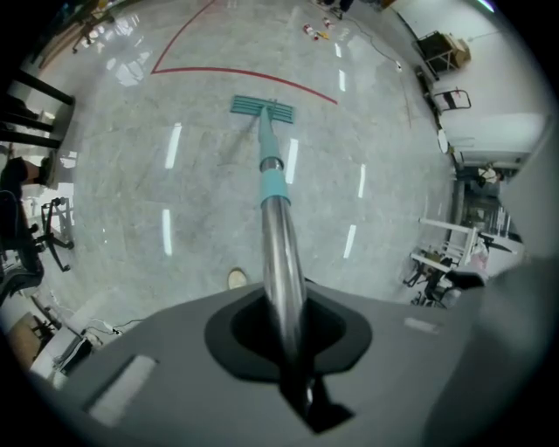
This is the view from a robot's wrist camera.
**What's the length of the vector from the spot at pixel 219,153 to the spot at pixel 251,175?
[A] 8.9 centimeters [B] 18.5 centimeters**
[B] 18.5 centimeters

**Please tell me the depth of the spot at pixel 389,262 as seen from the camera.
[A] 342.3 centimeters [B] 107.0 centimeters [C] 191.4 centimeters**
[B] 107.0 centimeters

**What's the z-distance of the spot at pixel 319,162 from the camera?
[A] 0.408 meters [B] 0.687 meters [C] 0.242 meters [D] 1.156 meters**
[B] 0.687 meters

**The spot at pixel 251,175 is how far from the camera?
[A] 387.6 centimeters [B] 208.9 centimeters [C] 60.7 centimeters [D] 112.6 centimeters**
[C] 60.7 centimeters

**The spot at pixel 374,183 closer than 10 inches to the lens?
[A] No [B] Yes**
[A] No

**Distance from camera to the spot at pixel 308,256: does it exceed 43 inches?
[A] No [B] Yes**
[A] No

